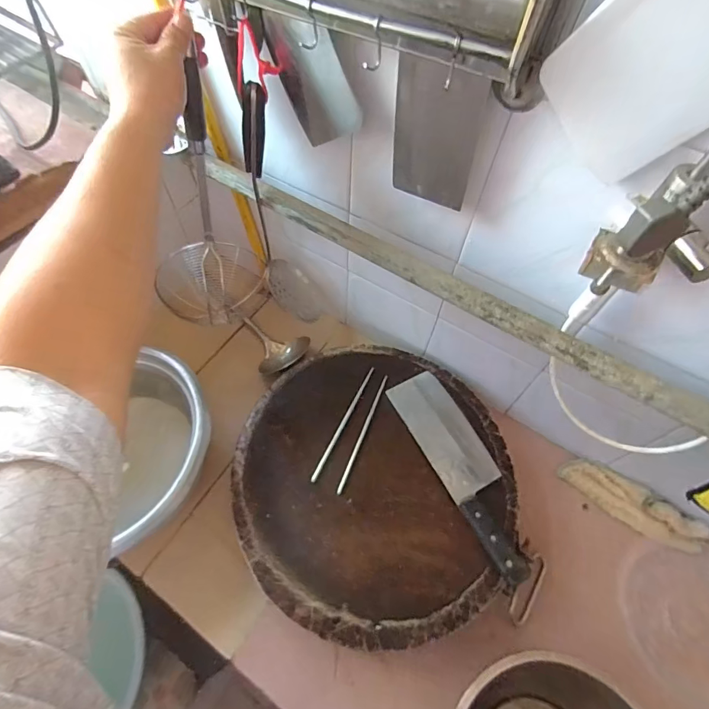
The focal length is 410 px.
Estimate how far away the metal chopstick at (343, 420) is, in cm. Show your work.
Edges: (373, 368), (311, 483)
True size ~ 18.5 cm
Size in pixels = sqrt((373 - 311)**2 + (483 - 368)**2) = 131 px
Depth = focal length * true size / size in pixels = 410 * 18.5 / 131 = 57.9 cm
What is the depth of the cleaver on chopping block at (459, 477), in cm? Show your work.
Edges: (402, 381), (527, 577)
True size ~ 30.8 cm
Size in pixels = sqrt((527 - 402)**2 + (577 - 381)**2) = 232 px
Depth = focal length * true size / size in pixels = 410 * 30.8 / 232 = 54.4 cm
